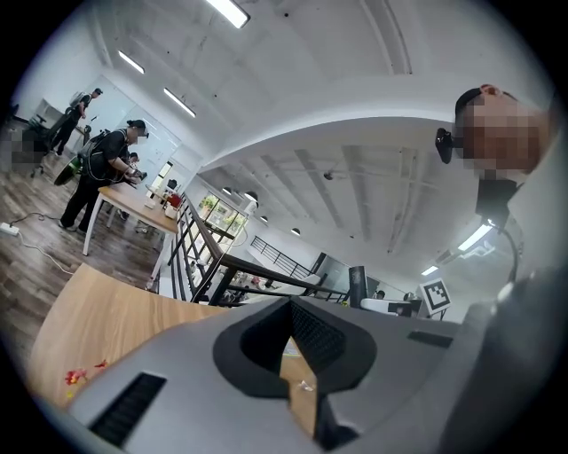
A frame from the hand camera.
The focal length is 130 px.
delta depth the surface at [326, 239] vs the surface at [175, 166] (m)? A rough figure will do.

2.6m

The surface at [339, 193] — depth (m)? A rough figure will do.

3.7m

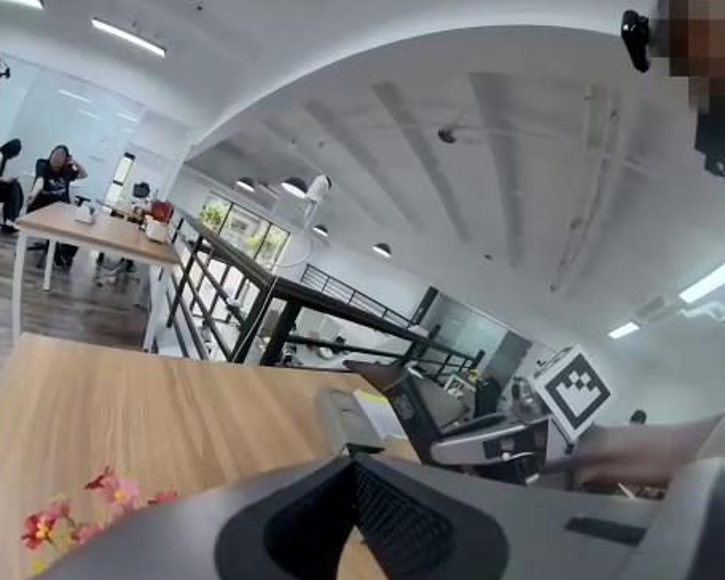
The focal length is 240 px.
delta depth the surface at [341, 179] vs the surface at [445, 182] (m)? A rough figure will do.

1.5m

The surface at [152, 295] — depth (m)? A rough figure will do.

2.0m

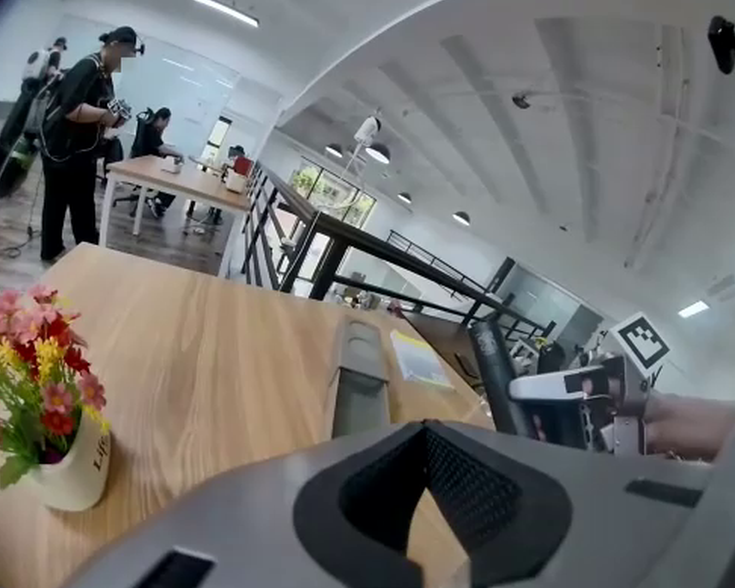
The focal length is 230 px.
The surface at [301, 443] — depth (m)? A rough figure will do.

0.3m

